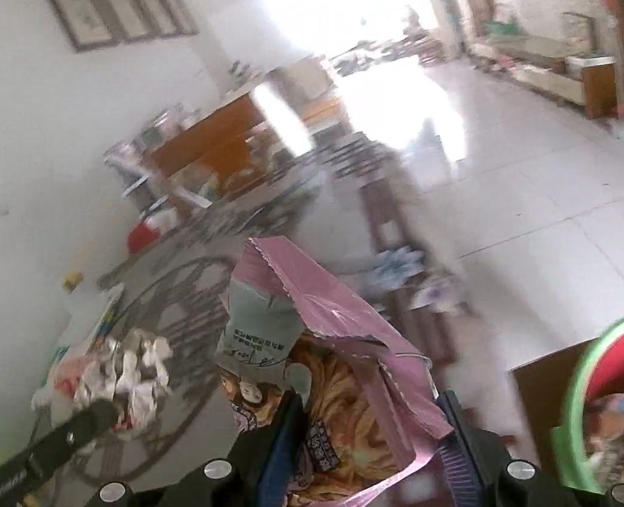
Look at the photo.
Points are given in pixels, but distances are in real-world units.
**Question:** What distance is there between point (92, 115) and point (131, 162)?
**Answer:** 1.1ft

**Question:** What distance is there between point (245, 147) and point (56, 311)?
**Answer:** 2.1ft

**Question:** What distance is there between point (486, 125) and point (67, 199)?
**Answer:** 8.0ft

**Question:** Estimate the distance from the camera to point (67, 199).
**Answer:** 3.3ft

